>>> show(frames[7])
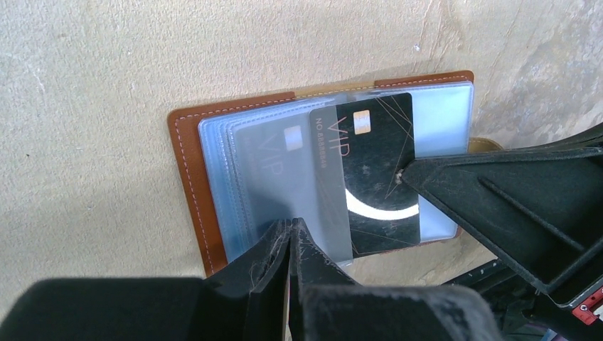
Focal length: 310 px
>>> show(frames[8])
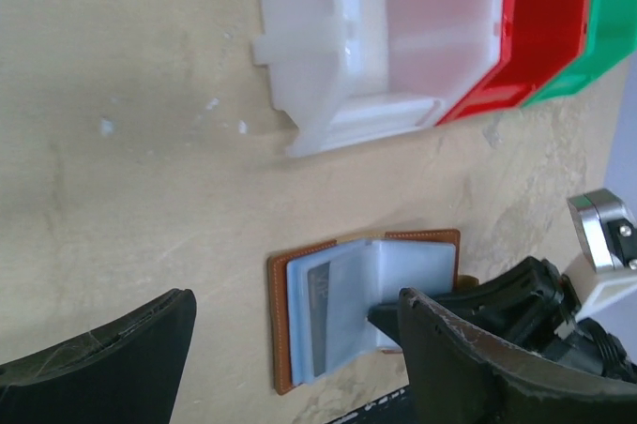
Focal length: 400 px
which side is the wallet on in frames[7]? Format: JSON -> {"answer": "left"}
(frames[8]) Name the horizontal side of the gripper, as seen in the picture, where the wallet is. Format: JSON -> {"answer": "right"}
